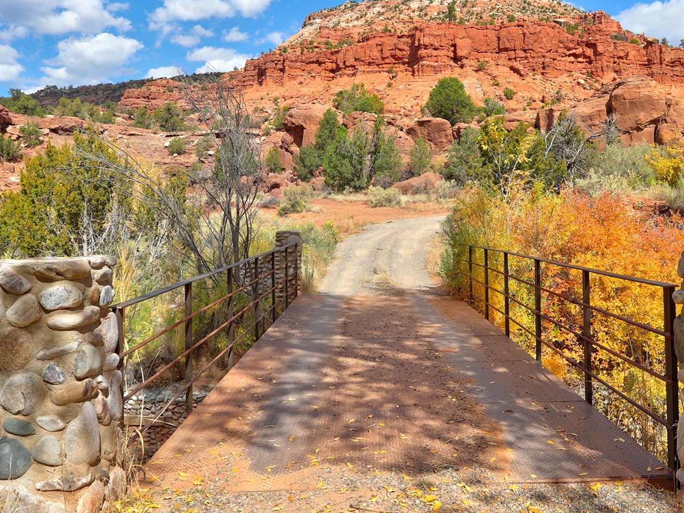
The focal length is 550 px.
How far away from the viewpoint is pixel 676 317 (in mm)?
3354

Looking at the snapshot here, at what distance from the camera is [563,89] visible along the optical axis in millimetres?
64286

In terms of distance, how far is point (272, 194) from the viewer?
34.4m

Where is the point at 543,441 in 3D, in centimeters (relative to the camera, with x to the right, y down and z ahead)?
(140, 128, 383)

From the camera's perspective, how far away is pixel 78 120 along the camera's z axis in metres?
46.0

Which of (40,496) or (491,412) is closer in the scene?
(40,496)

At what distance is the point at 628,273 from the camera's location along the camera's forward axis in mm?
9533

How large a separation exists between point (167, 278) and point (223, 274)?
6.52 ft

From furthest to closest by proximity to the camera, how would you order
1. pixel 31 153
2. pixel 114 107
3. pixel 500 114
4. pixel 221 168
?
pixel 114 107, pixel 500 114, pixel 31 153, pixel 221 168

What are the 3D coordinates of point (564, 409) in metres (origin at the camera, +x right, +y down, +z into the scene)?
(1.81, 1.23, 4.45)

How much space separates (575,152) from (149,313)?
1900 cm

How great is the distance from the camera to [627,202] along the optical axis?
13912mm

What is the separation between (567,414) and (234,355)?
13.6 feet

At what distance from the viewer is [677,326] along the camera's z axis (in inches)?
128

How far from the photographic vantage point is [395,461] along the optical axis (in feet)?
12.0

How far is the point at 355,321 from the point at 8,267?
6.06 metres

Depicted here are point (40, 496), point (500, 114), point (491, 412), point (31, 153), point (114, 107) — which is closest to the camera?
point (40, 496)

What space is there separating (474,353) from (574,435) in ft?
8.03

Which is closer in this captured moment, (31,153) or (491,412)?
(491,412)

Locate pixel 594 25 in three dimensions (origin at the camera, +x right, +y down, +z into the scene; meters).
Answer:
(35.49, -32.38, 74.18)

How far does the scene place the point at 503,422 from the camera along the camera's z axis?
13.8ft

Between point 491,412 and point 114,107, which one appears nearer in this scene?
point 491,412

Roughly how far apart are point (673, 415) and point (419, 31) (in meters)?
74.0
